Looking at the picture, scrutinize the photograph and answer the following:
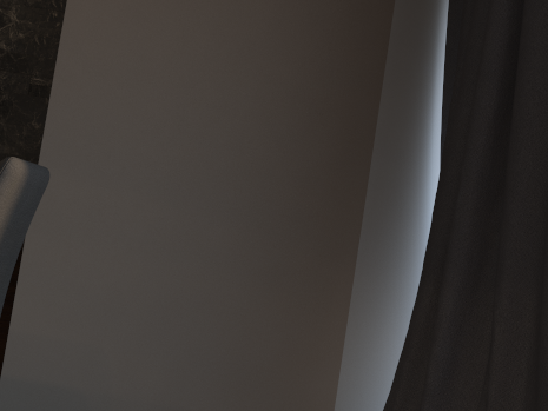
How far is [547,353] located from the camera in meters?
2.88

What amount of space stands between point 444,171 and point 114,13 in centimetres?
153

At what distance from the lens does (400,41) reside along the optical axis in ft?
14.4

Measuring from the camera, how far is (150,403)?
4258mm

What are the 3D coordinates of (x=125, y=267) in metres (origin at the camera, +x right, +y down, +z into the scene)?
(-0.59, 0.25, 4.25)

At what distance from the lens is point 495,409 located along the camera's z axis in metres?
3.08

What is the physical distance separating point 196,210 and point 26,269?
70 centimetres

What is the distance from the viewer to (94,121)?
13.9 ft

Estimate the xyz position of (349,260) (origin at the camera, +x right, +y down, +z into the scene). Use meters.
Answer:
(0.32, 0.23, 4.35)

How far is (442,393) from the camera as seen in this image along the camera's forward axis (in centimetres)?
334

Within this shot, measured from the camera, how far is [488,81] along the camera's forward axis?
3451 mm

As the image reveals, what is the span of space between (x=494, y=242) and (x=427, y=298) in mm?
366

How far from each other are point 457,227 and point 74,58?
177 cm

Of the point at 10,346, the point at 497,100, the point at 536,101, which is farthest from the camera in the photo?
the point at 10,346

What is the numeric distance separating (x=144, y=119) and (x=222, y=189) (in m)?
0.42

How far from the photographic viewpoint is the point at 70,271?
4231 millimetres

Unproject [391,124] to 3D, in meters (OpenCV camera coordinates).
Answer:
(0.50, -0.35, 4.38)

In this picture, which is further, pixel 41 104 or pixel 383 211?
pixel 41 104

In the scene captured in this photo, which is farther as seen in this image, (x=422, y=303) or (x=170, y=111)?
(x=170, y=111)

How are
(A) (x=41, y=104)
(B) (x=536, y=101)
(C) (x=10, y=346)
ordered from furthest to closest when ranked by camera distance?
1. (A) (x=41, y=104)
2. (C) (x=10, y=346)
3. (B) (x=536, y=101)

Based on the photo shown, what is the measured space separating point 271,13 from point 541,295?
185cm

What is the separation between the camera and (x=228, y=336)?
14.1ft
